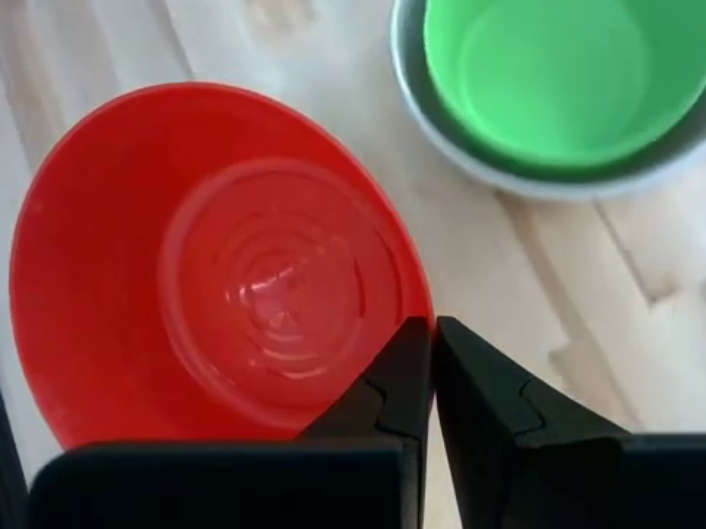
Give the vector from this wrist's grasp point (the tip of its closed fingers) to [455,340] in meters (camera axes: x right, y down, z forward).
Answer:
(-0.001, -0.004, -0.019)

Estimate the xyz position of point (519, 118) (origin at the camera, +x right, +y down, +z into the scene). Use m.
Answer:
(0.083, -0.073, 0.231)

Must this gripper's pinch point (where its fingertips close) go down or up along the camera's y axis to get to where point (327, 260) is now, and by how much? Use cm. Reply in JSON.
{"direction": "up", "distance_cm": 1.9}

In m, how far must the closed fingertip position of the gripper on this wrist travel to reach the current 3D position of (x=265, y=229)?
0.091

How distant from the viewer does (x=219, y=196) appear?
0.571 feet

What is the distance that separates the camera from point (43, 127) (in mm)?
328

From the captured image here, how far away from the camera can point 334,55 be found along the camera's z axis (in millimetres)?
286

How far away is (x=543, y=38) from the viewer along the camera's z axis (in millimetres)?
231

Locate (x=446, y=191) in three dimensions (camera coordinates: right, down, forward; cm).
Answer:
(5.2, -4.0, 26.0)

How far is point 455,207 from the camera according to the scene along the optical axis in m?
0.258

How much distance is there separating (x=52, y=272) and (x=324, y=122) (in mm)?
170

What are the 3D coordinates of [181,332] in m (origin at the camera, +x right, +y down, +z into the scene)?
(-0.063, 0.025, 0.184)

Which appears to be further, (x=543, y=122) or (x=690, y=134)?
(x=543, y=122)

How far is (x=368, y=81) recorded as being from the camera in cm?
27.9

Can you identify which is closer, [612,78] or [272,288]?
[272,288]

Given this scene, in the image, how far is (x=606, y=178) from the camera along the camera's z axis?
0.186 metres

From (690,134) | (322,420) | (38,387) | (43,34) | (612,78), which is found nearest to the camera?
(322,420)

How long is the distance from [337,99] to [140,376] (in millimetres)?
187

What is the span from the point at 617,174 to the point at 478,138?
0.200 ft

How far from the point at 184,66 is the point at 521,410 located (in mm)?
313

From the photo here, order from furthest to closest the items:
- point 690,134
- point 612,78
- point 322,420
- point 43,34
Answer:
1. point 43,34
2. point 612,78
3. point 690,134
4. point 322,420

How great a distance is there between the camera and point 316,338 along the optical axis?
180 millimetres

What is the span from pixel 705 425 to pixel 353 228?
0.201 meters

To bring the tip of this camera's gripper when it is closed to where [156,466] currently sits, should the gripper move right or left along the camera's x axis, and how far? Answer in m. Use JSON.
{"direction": "left", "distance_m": 0.034}

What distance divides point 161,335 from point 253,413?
0.044 metres

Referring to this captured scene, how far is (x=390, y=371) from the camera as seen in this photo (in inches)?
3.01

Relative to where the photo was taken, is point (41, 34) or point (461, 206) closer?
point (461, 206)
